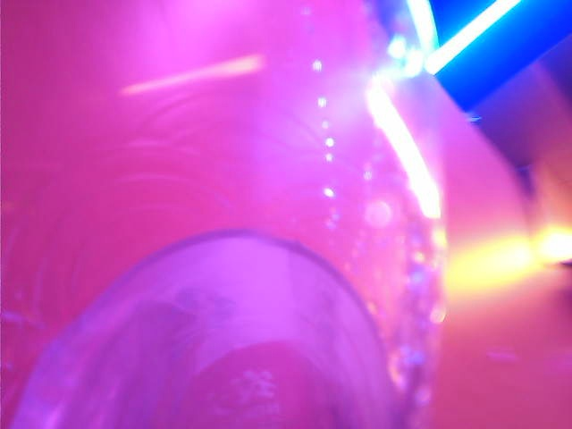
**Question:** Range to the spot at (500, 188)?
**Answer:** 646 millimetres

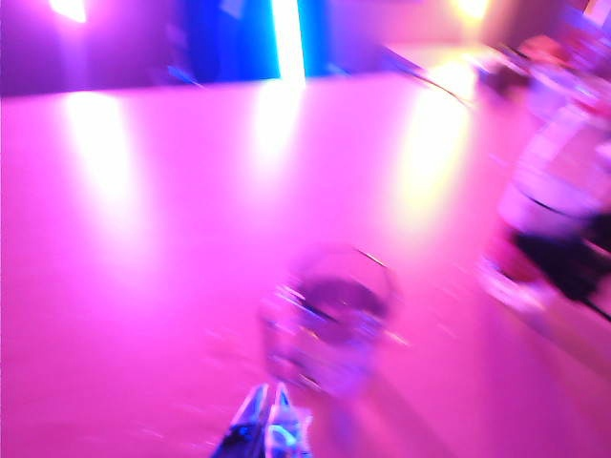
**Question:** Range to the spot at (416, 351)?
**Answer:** 416 millimetres

